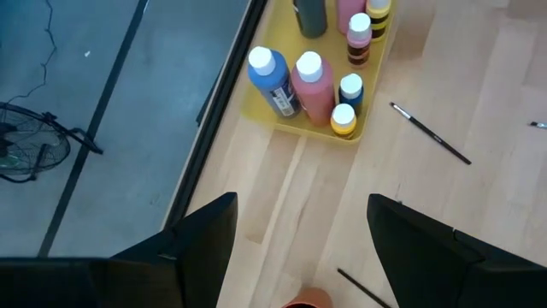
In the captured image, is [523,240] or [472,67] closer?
[523,240]

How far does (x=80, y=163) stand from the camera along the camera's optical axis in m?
1.626

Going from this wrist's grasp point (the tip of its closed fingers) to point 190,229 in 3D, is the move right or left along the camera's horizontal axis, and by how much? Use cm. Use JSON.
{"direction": "left", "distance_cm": 3.3}

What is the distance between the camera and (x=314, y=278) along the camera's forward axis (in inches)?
16.34

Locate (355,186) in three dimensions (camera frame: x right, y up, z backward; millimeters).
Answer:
(122, -45, -424)

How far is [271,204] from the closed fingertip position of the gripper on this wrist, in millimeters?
347

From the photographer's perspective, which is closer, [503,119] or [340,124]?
[340,124]

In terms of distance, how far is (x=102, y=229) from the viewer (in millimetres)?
1512

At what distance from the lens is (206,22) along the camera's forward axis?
5.223 feet

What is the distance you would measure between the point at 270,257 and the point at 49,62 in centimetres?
220.8

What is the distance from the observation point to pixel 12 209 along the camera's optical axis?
1696 mm

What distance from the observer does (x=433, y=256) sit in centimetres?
6.8

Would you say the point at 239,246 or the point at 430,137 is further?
the point at 239,246

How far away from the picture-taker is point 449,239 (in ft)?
0.225

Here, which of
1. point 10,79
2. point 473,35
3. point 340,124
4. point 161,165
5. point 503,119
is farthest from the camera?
point 10,79

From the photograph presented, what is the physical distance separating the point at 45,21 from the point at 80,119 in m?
0.845

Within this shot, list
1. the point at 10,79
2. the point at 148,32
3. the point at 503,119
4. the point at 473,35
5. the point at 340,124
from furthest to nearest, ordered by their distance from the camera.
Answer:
the point at 10,79 → the point at 148,32 → the point at 473,35 → the point at 503,119 → the point at 340,124

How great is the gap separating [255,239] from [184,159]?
1125mm

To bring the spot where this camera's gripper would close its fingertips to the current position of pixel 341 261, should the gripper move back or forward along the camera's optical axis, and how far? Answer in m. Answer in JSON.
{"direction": "forward", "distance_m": 0.301}

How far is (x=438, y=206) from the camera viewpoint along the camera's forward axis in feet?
1.285

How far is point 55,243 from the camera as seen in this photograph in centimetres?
157.3

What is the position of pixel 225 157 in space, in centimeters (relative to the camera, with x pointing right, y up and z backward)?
(-8.9, -0.2, -48.5)

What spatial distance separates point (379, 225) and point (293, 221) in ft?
1.152

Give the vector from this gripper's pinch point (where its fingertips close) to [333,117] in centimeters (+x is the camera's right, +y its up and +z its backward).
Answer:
(6.3, 6.8, -24.0)

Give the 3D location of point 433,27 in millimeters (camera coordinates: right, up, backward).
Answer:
(251, 205, -436)

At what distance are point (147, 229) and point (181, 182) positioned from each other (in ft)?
3.758

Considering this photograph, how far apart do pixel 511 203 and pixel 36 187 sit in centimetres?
222.0
